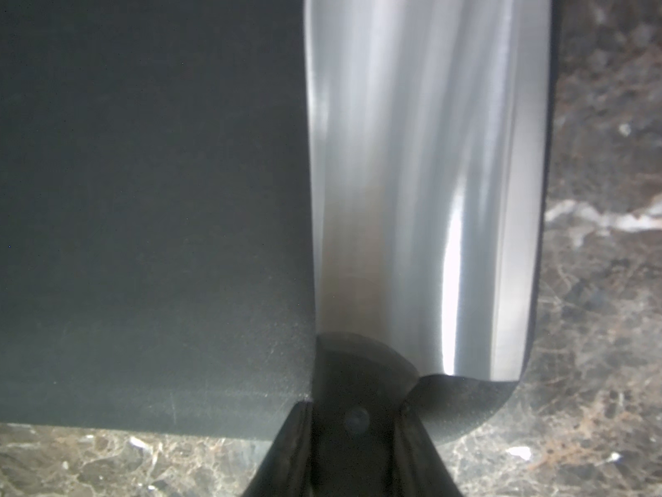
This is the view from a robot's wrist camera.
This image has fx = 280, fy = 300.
How far into the scene is the cutting board located at column 127, row 216, counting from the camera, in metres? It's 0.096 meters away.
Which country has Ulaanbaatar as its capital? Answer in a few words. Mongolia
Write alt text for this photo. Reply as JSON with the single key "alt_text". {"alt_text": "Close view from a gripper of a shiny metal blade-like object with a dark end, beside a flat dark grey panel on a brown veined stone surface."}
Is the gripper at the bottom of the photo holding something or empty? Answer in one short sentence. It appears to be holding the dark end of the object with the shiny metal part.
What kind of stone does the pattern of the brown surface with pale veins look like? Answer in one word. Marble
